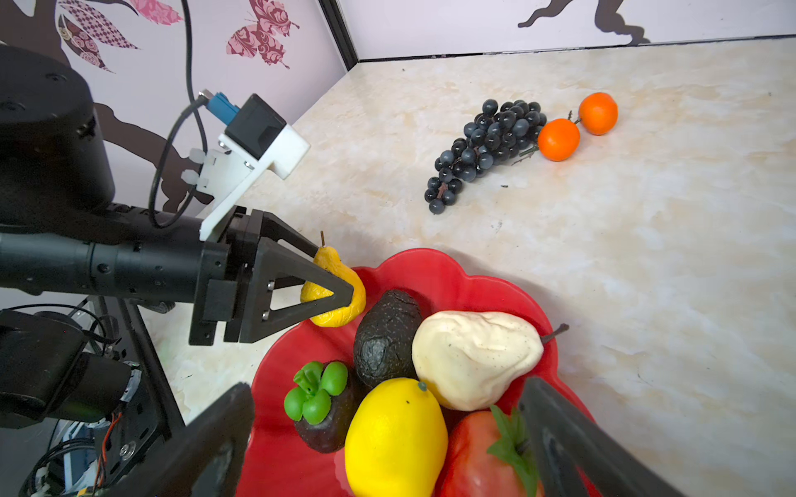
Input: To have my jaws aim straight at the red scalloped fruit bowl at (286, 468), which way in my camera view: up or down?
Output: down
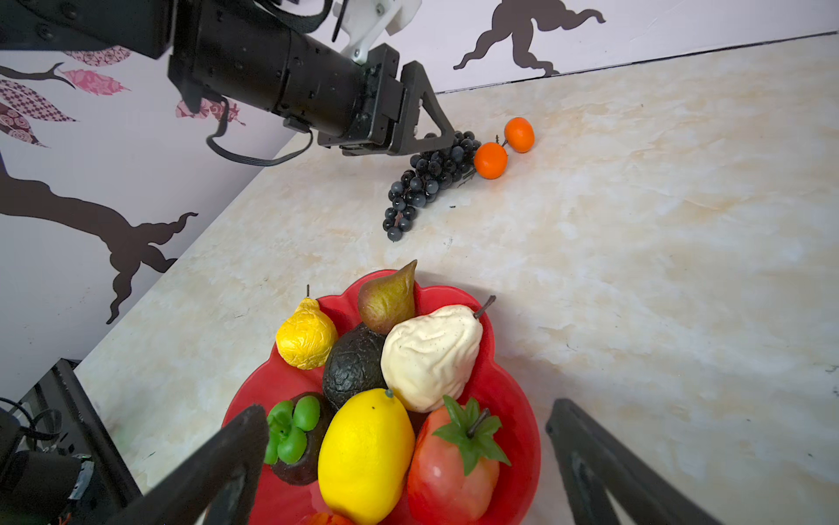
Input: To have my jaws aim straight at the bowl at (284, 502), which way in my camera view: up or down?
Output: down
